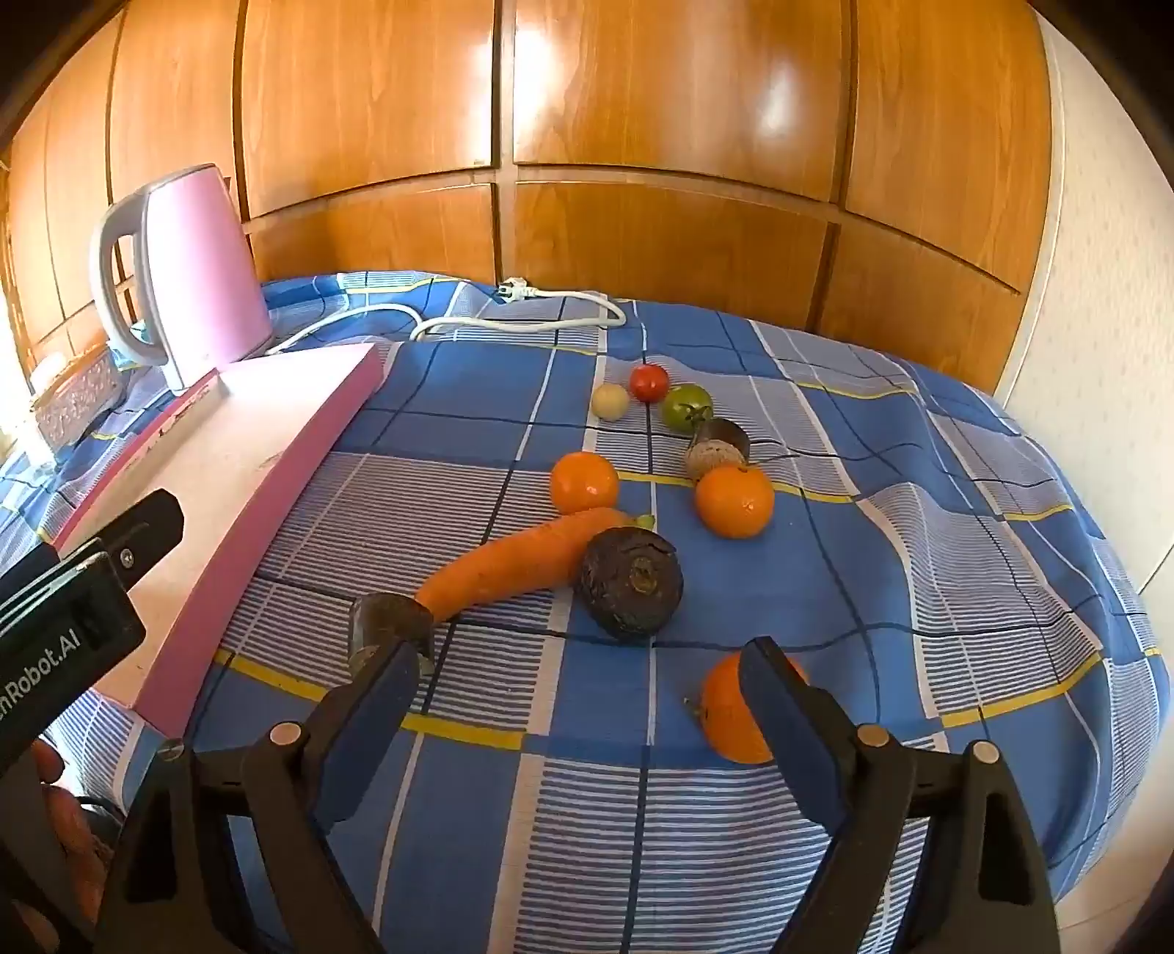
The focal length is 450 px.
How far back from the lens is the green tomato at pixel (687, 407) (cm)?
Depth: 27 cm.

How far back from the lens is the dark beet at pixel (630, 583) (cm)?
Depth: 16 cm.

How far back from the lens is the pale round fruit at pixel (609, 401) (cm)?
Depth: 29 cm.

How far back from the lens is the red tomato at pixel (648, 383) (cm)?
Depth: 31 cm.

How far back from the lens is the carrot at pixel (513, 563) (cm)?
Depth: 17 cm.

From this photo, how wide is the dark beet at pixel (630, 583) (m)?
Probably around 0.04 m.

